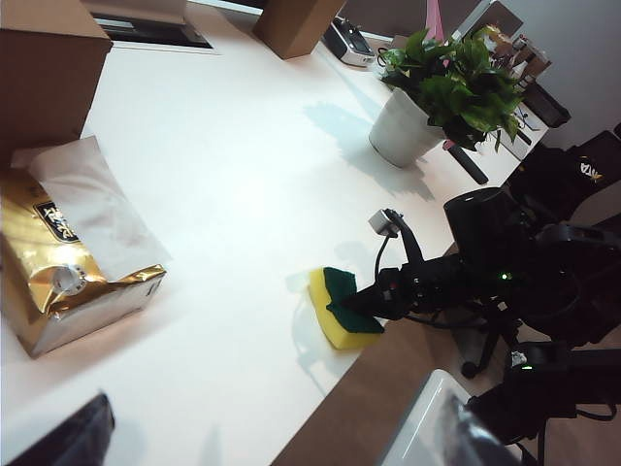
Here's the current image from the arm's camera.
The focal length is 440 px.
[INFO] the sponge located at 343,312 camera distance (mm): 525
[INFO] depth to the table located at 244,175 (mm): 620
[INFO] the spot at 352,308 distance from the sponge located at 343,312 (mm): 13
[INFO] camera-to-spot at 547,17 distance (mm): 3099
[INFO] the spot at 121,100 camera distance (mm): 568
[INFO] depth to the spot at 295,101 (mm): 883
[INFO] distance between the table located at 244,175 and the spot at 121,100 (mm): 179
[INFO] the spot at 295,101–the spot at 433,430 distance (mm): 642
